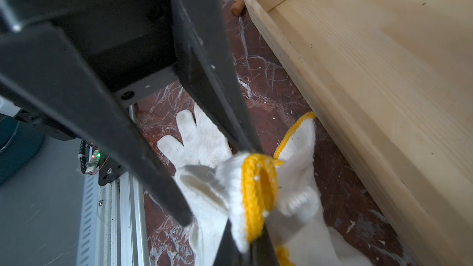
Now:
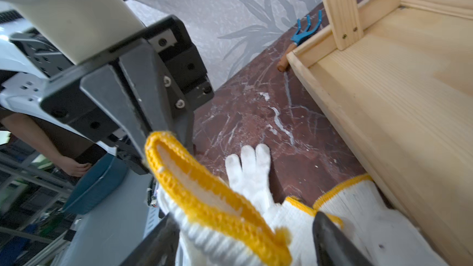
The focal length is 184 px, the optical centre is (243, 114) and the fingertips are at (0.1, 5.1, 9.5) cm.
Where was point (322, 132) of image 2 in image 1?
[279, 83]
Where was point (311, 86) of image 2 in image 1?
[271, 33]
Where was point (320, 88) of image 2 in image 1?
[281, 36]
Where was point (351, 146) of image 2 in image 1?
[308, 97]
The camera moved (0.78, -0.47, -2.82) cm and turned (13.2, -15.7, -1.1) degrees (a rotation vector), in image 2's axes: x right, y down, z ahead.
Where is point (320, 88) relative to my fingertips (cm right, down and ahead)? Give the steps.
In image 1: (281, 36)
Lens distortion: small
Without the rotation = (281, 36) rotated by (-13.2, 15.7, 1.1) degrees = (335, 79)
Shift in x = 335 − 320 = 15 px
Pixels from centre = 335 − 243 = 92 px
Depth = (focal length × move right − pixels from centre × move ahead) ÷ shift = (184 × 0.78 − 92 × (-2.82)) ÷ 15 = (143.52 − (-259.44)) ÷ 15 = 402.96 ÷ 15 = 26.9 cm
Right of the camera ≈ 11.2 cm
Down from the camera ≈ -3.4 cm
Offset = (right, down, depth) − fingertips = (11.2, -3.4, 26.9) − (0.1, 5.1, 9.5) = (11.1, -8.5, 17.4) cm
Between the fingers? no
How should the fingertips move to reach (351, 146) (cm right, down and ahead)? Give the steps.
In image 1: (308, 97)
Lens distortion: small
Without the rotation = (308, 97) rotated by (-13.2, 15.7, 1.1) degrees = (373, 143)
Shift in x = 373 − 351 = 22 px
Pixels from centre = 373 − 243 = 130 px
Depth = (focal length × move right − pixels from centre × move ahead) ÷ shift = (184 × 0.78 − 130 × (-2.82)) ÷ 22 = (143.52 − (-366.6)) ÷ 22 = 510.12 ÷ 22 = 23.2 cm
Right of the camera ≈ 13.6 cm
Down from the camera ≈ 3.8 cm
Offset = (right, down, depth) − fingertips = (13.6, 3.8, 23.2) − (0.1, 5.1, 9.5) = (13.5, -1.3, 13.7) cm
Between the fingers? no
